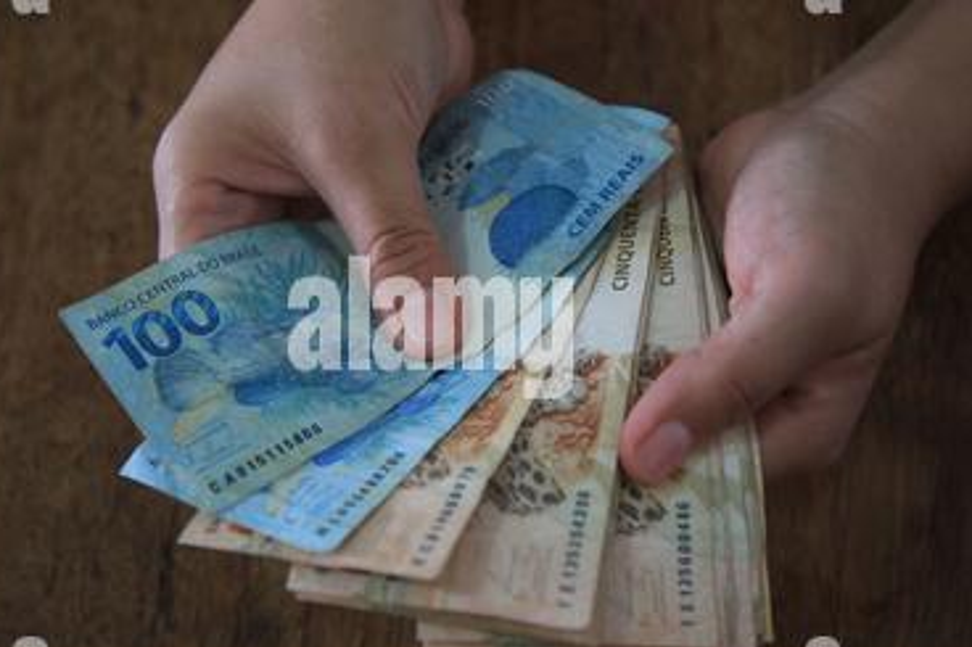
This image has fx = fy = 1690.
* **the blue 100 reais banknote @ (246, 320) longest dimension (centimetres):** 14.5
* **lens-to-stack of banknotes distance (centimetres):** 39.6
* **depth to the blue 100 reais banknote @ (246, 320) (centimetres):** 42.2
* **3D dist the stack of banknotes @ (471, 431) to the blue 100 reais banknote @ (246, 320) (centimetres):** 6.7
